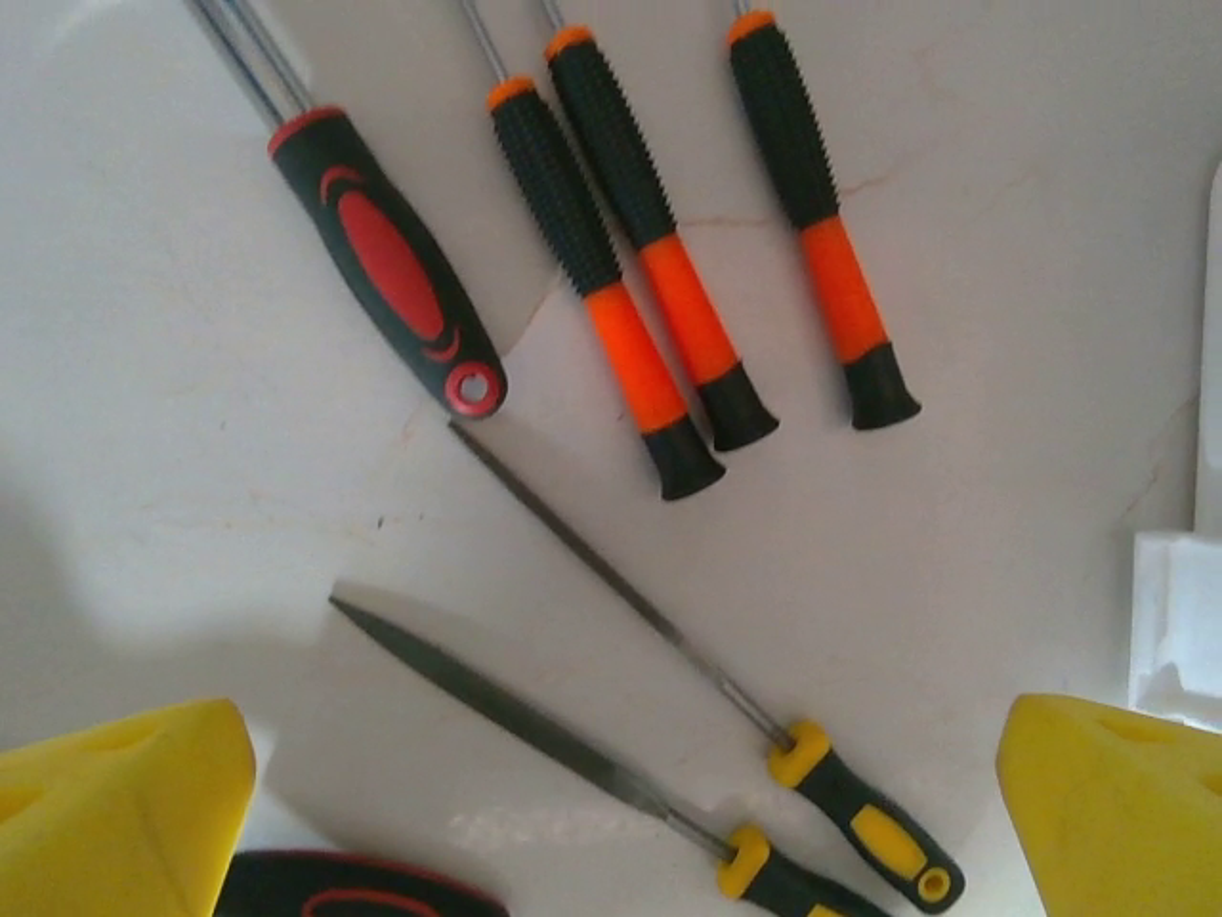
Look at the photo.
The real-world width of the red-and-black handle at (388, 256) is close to 1.9 centimeters.
